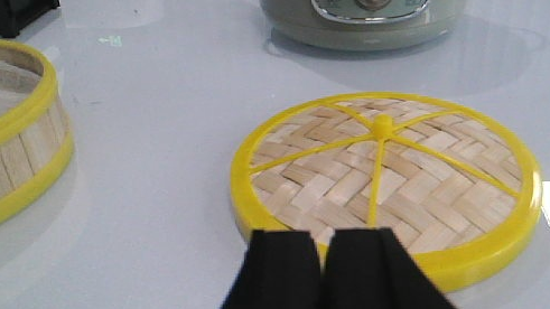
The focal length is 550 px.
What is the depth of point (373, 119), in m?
0.418
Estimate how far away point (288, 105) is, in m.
0.520
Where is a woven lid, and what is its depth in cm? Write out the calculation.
Position in the image: (426, 168)
Edge pixels: (245, 140), (536, 220)
Span in pixels = sqrt((536 - 245)^2 + (220 - 140)^2) = 302 px
True span ≈ 21.4 cm
Depth = focal length * true span / span in pixels = 550 * 21.4 / 302 = 39.0 cm
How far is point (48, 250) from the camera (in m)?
0.358
